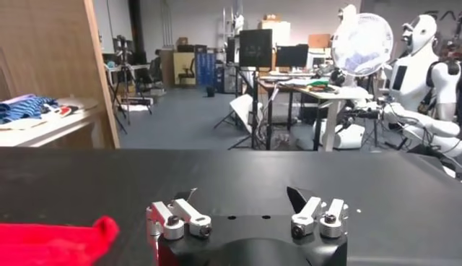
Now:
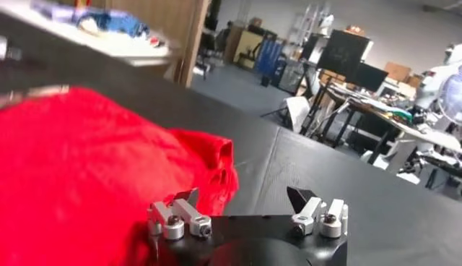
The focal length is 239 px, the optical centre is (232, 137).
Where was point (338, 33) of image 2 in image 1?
[245, 32]
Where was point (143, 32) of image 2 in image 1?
[50, 107]
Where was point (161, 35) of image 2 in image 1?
[73, 101]
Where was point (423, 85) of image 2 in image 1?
[334, 49]
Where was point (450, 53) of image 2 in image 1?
[341, 16]
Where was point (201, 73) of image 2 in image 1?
[146, 108]
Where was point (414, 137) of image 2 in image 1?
[331, 100]
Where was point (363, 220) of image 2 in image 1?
[234, 209]
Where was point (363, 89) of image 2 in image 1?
[294, 68]
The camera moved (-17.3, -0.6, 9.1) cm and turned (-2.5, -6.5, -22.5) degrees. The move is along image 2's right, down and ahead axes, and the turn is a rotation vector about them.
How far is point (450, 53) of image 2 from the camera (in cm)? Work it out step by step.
In image 1: (341, 16)
Lens distortion: small
Corrected for the turn = (341, 16) rotated by (2.5, 6.5, 22.5) degrees = (423, 55)
Disparity in x = 423 - 450 = -27 px
Pixels from centre = 423 - 232 = 191 px
Depth = (focal length · move right - pixels from centre · move ahead) / disparity = (239 · (-17.3) - 191 · 9.1) / (-27) = (-4134.7 - 1738.1) / (-27) = -5872.8 / (-27) = 217.5 cm
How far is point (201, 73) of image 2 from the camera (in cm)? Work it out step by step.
In image 1: (146, 108)
Lens distortion: small
Corrected for the turn = (146, 108) rotated by (2.5, 6.5, 22.5) degrees = (193, 74)
Disparity in x = 193 - 201 = -8 px, too small to triangulate
Depth by eye ≈ 457.1 cm
